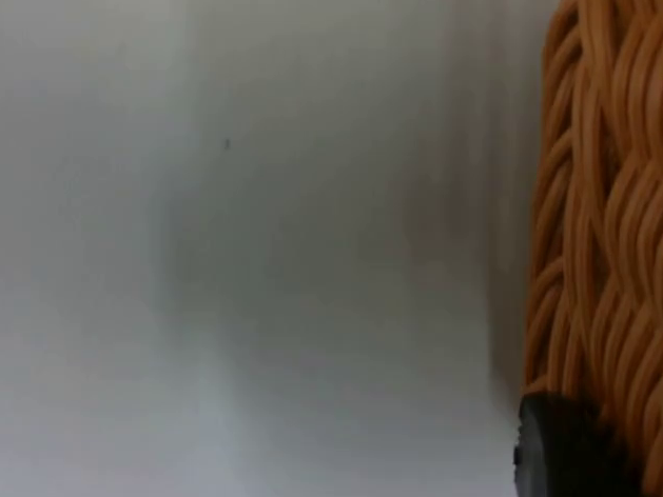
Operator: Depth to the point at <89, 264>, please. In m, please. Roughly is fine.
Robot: 0.14 m.
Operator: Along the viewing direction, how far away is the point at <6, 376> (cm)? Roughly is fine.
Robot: 13 cm.
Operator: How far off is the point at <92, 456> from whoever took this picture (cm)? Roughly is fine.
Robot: 14 cm.
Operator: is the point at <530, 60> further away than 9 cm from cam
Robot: Yes.
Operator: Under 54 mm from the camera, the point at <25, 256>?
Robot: No.
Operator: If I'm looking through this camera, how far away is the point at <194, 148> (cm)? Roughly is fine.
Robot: 14 cm.
